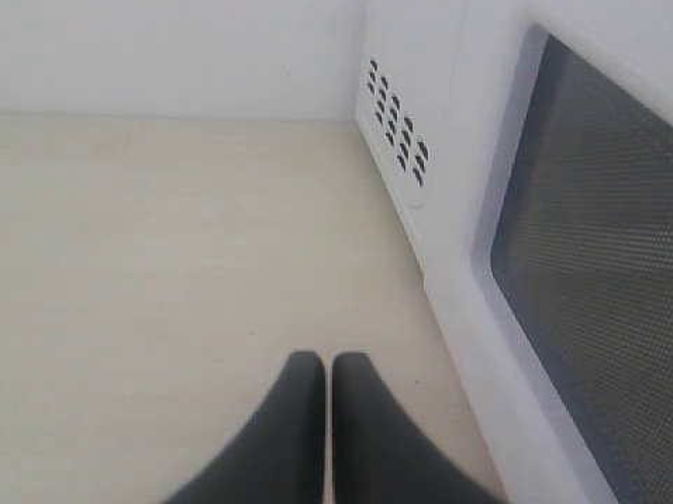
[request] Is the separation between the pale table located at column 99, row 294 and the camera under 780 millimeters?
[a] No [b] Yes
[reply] b
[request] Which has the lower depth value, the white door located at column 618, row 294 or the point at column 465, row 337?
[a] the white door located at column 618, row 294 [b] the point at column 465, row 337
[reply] a
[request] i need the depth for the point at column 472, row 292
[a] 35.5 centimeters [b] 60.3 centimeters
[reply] a
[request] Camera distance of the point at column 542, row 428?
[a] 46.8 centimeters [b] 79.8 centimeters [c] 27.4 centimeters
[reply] c
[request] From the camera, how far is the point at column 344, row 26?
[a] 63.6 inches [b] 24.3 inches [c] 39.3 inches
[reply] b
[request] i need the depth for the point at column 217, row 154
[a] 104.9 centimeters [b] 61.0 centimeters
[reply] b
